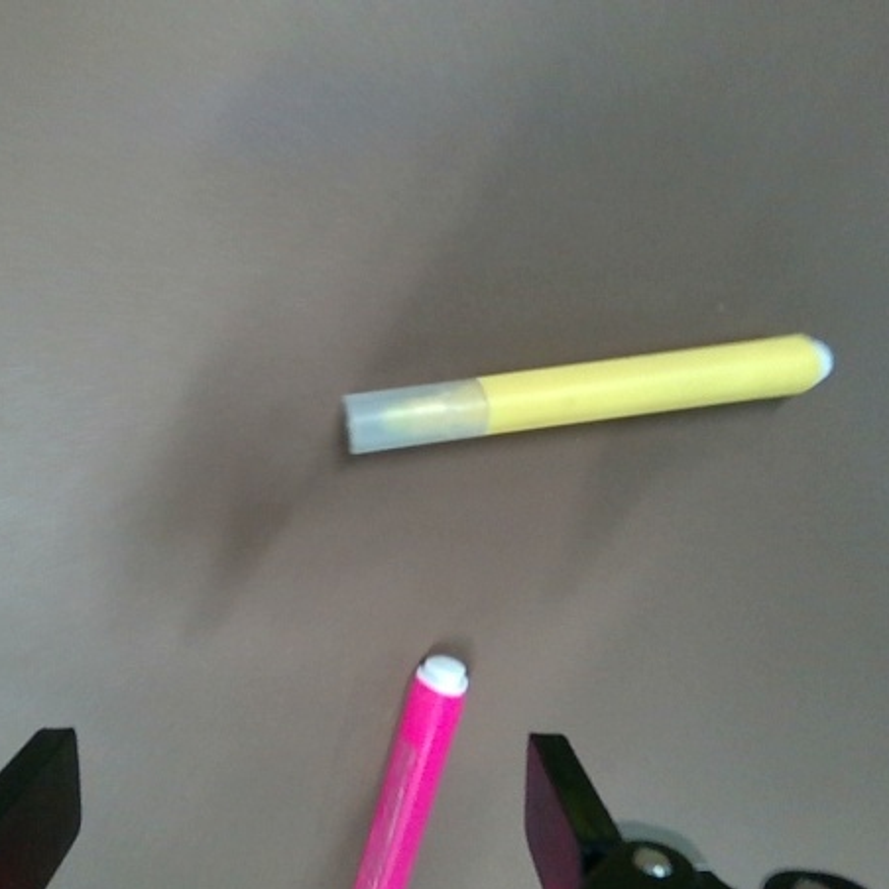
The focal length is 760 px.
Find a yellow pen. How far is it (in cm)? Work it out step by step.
Pixel: (738, 372)
Opposite edges: (348, 424), (833, 359)
Size in pixels = √((833 − 348)² + (424 − 359)²) = 489 px
Actual size ≈ 13.2 cm
Distance from the camera = focal length × actual size / size in pixels = 760 × 13.2 / 489 = 20.5 cm
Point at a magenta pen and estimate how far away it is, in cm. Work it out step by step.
Pixel: (437, 697)
Opposite edges: (379, 795), (428, 810)
Size in pixels = √((428 − 379)² + (810 − 795)²) = 51 px
Actual size ≈ 1.5 cm
Distance from the camera = focal length × actual size / size in pixels = 760 × 1.5 / 51 = 22.4 cm
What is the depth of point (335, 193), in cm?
18.9
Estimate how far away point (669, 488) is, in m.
0.217
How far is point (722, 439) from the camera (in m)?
0.216
